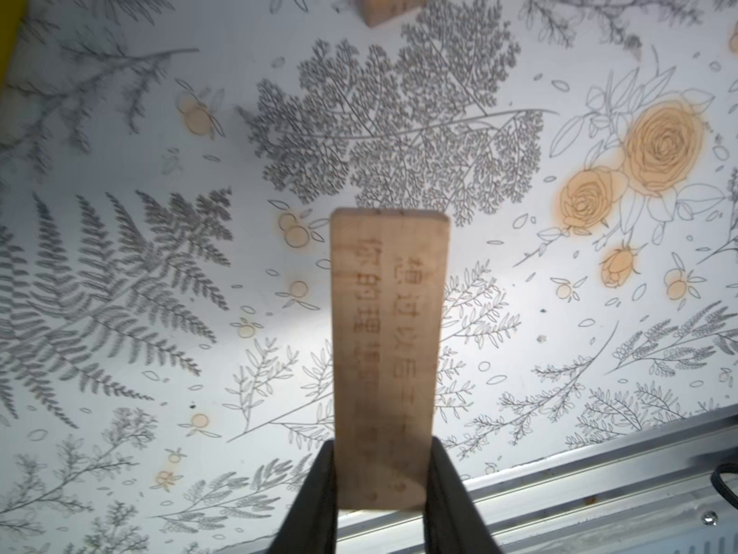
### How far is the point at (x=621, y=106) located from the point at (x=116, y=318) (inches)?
Around 10.0in.

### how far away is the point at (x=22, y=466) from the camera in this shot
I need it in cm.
Around 17.1cm.

